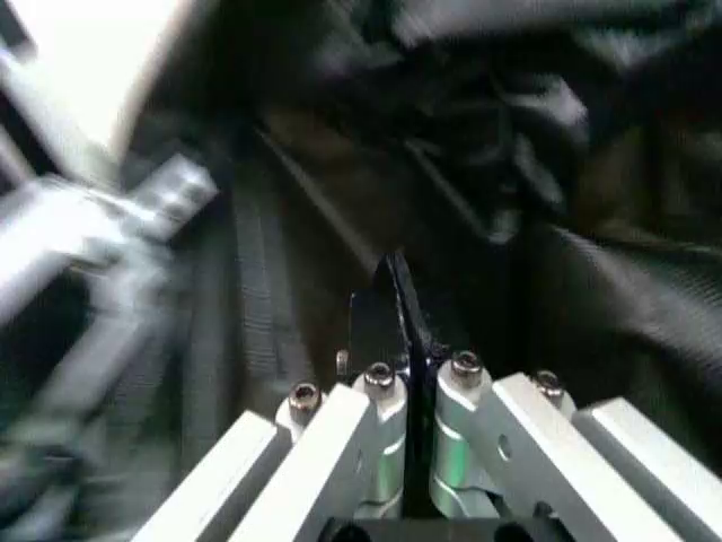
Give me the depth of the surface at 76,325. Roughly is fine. 5 inches
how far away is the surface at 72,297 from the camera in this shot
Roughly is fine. 5 inches
